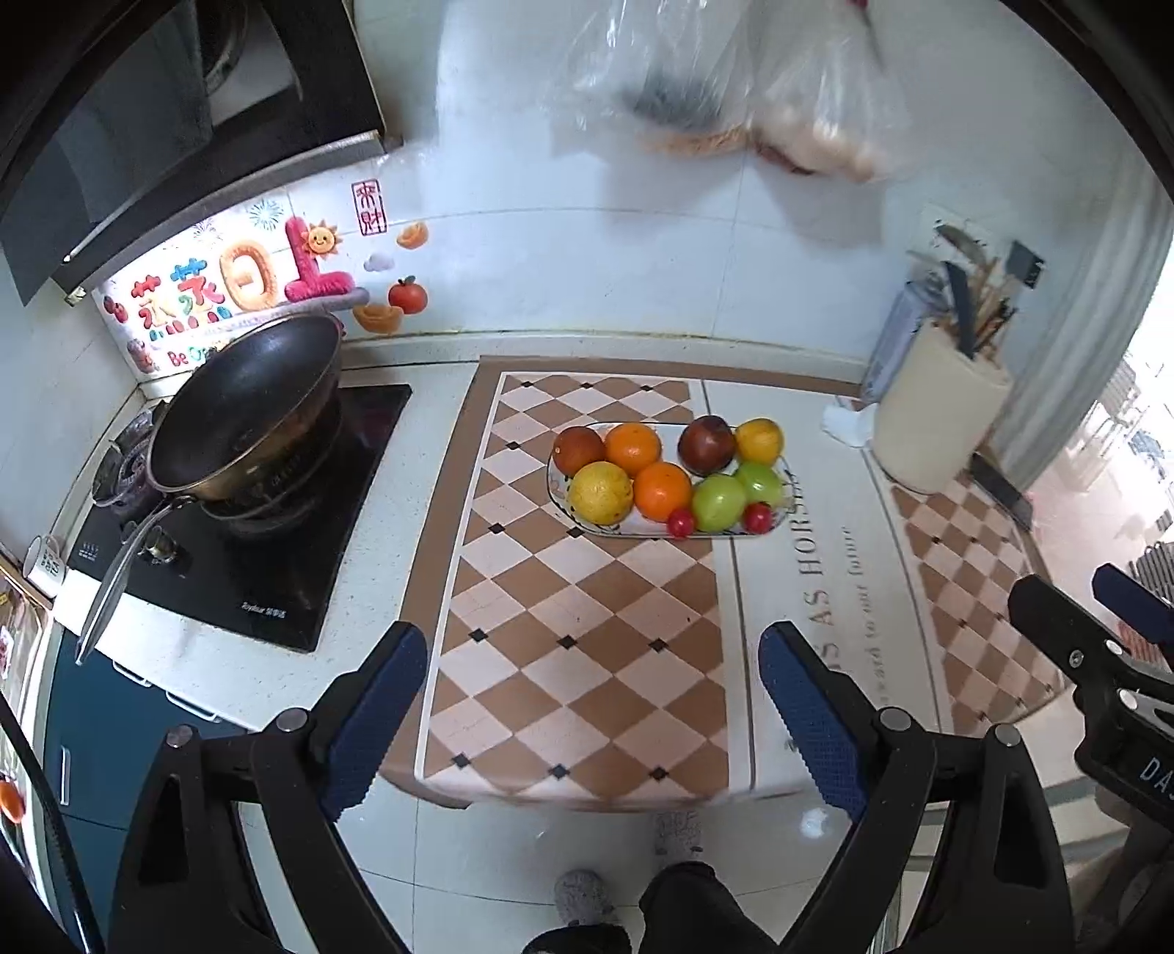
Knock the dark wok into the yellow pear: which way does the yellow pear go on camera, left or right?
right
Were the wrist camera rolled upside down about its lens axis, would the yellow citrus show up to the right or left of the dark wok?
left
